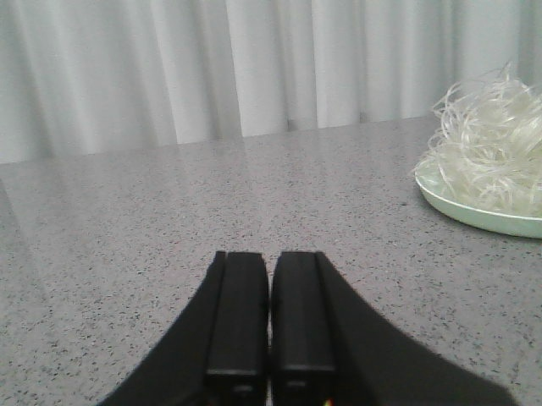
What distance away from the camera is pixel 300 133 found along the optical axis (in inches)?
27.08

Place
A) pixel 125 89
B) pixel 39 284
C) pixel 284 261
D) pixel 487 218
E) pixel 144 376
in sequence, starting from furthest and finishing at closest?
1. pixel 125 89
2. pixel 39 284
3. pixel 487 218
4. pixel 284 261
5. pixel 144 376

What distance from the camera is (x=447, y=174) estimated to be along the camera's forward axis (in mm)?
342

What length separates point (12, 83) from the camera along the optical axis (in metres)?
0.690

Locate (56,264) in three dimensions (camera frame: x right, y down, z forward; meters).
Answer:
(-0.183, 0.068, 0.356)

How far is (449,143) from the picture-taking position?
35.0 cm

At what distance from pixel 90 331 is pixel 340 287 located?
225 mm

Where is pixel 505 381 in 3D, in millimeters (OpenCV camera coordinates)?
(106, 89, 189)

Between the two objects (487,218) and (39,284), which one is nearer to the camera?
(487,218)

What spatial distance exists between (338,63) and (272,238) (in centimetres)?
41.6

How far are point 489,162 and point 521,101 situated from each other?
61 millimetres

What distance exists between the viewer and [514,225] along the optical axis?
0.962 feet

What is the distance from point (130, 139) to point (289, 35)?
33.6 cm

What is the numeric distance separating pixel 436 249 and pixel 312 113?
18.27 inches

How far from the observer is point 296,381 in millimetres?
75

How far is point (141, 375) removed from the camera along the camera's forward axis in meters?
0.066

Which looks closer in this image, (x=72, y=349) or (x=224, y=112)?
(x=72, y=349)

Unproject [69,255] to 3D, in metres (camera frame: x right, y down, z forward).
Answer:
(-0.178, 0.062, 0.369)

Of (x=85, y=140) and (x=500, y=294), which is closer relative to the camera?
(x=500, y=294)

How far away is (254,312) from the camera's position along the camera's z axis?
0.087m

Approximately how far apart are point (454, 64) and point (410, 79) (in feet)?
0.289

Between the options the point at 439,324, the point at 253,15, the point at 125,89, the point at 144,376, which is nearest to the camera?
the point at 144,376

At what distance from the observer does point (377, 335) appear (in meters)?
0.075
